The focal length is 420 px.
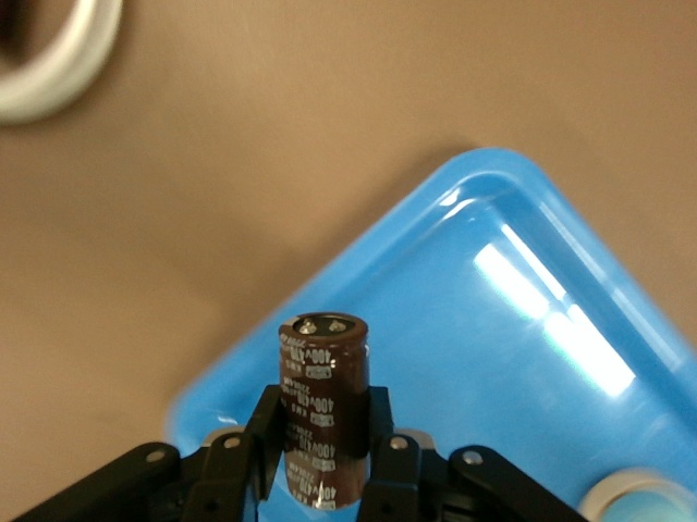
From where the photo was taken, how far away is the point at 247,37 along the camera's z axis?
9.51 inches

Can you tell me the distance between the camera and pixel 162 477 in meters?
0.105

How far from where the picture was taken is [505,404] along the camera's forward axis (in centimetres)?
26.3

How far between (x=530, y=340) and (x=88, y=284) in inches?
10.98

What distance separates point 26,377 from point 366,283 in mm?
234

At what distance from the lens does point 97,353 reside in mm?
272

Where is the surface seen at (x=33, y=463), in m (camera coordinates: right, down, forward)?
(-0.217, 0.135, 0.285)

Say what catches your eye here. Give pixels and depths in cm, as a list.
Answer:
- dark brown capacitor (322, 370): 12.7 cm
- blue tray (523, 326): 25.6 cm

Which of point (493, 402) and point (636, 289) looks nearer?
point (636, 289)

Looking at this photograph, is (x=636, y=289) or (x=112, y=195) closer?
(x=636, y=289)

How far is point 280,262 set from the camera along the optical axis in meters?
0.259

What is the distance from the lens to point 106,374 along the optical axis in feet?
0.899

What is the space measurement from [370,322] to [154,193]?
154 mm

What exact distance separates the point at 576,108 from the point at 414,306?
14.8cm

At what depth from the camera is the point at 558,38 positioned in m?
0.235

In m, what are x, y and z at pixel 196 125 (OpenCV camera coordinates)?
(-0.092, -0.083, 0.250)

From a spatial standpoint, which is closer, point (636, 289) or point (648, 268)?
point (636, 289)

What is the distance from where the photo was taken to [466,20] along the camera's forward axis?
23.6 centimetres
